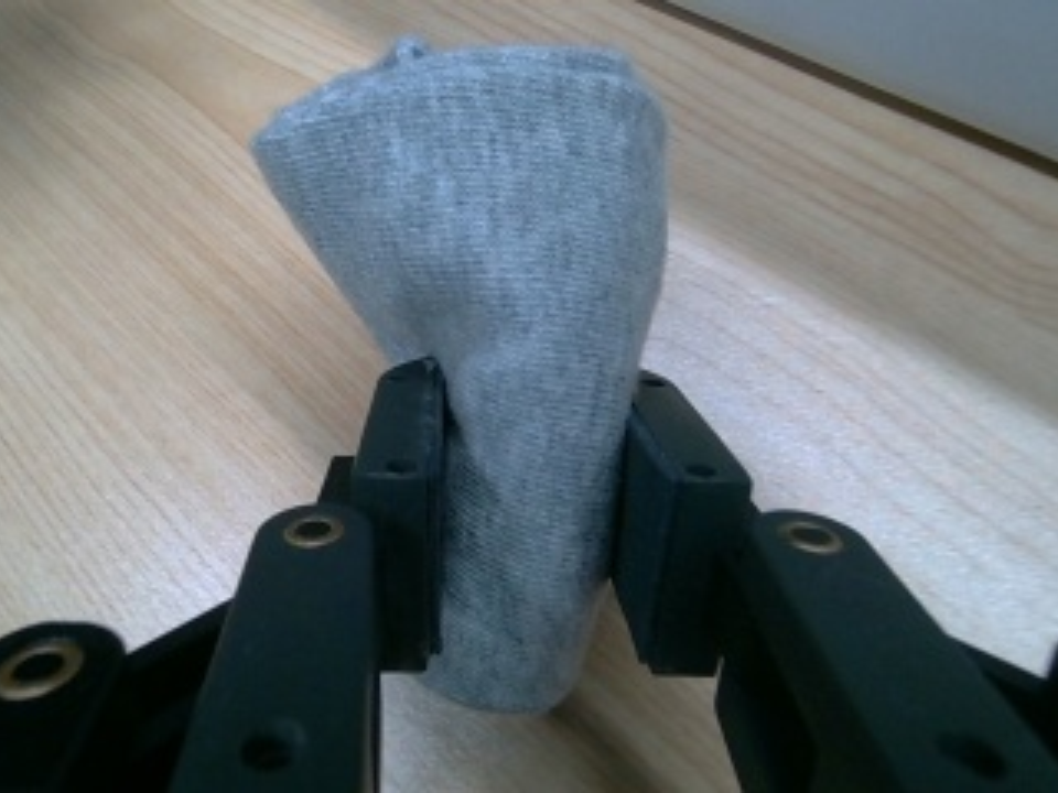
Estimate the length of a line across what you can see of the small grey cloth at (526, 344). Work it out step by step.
Real size ≈ 6.3 cm
Edge pixels: (433, 55), (602, 580)
Size in pixels = √((602 - 433)² + (580 - 55)²) = 552 px
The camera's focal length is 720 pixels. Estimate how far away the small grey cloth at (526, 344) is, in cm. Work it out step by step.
Depth = focal length × real size / size in pixels = 720 × 6.3 / 552 = 8.2 cm
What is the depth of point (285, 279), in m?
0.150
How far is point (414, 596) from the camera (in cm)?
7.6
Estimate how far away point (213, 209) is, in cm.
16.2
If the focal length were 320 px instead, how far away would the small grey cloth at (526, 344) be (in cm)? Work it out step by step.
Depth = focal length × real size / size in pixels = 320 × 6.3 / 552 = 3.7 cm
